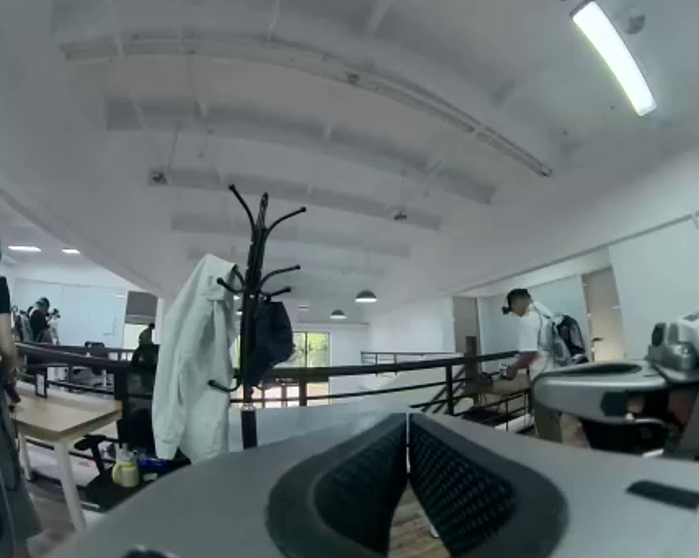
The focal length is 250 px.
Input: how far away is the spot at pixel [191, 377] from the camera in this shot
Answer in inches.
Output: Approx. 30.2 in.
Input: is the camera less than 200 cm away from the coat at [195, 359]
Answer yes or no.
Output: Yes.
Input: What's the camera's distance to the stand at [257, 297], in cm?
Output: Approx. 86.6 cm.
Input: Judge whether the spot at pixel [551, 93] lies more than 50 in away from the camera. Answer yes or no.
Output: Yes.
